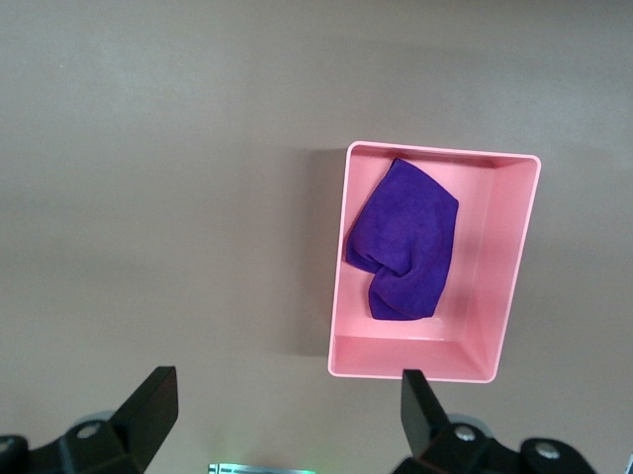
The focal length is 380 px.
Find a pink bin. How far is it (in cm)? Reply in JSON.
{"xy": [453, 346], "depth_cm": 62.1}
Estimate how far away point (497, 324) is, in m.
0.543
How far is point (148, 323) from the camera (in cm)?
61.5
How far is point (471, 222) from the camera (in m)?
0.587
